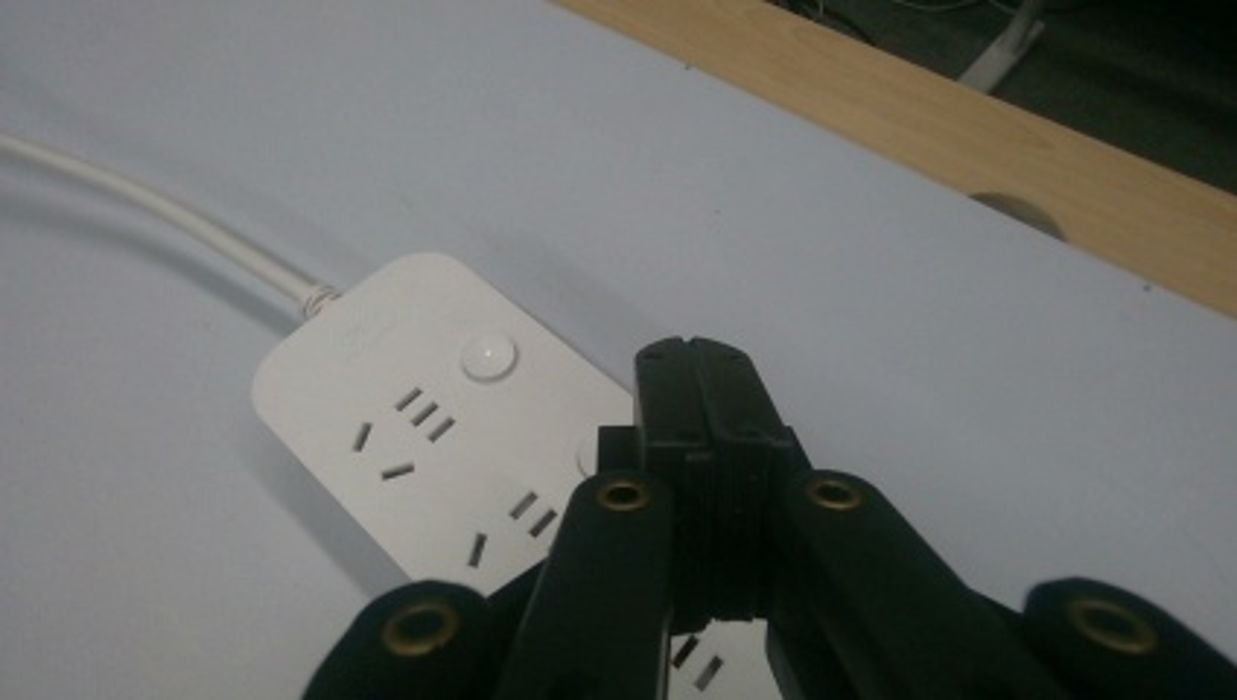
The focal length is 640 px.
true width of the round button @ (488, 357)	0.014m
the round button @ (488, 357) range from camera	0.167m
